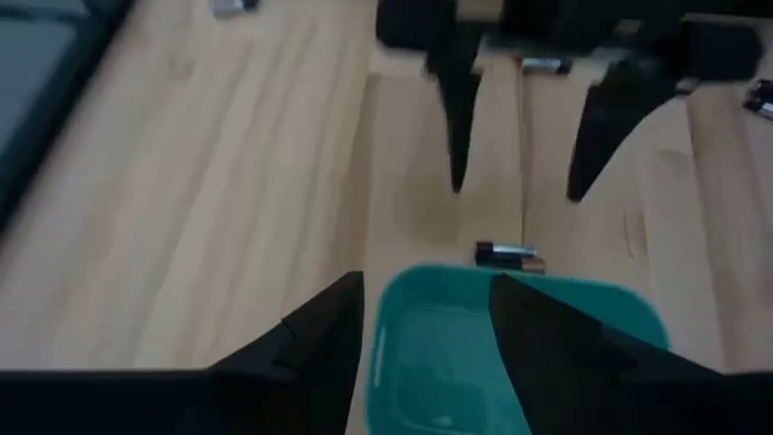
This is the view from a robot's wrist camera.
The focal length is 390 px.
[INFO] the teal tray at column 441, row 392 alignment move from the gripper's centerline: Right: 0.9 in; down: 5.1 in
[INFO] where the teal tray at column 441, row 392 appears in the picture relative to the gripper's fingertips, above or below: Below
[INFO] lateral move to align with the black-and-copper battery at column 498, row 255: Right: 2.6 in
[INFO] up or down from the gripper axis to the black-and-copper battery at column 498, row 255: Down
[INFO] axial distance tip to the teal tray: 3.8 in
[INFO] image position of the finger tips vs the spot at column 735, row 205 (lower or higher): Lower
